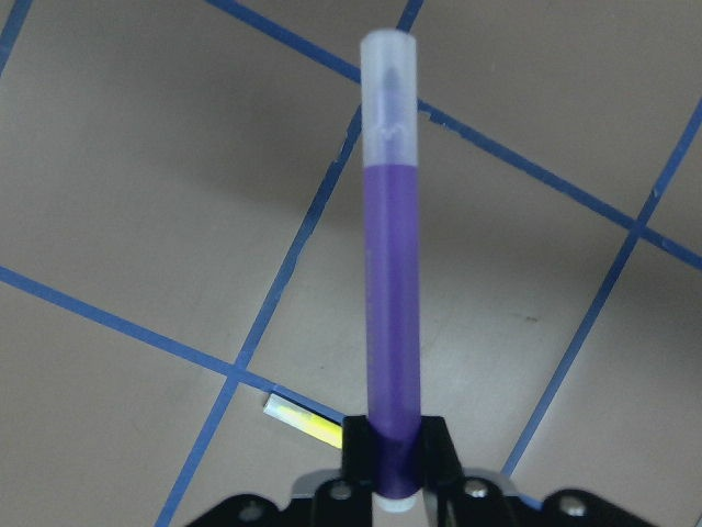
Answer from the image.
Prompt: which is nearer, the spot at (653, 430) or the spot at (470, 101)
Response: The spot at (470, 101)

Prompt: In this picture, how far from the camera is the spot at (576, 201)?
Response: Approx. 39.8 centimetres

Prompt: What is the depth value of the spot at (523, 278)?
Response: Approx. 40.2 centimetres

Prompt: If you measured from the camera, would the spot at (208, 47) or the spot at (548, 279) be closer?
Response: The spot at (208, 47)

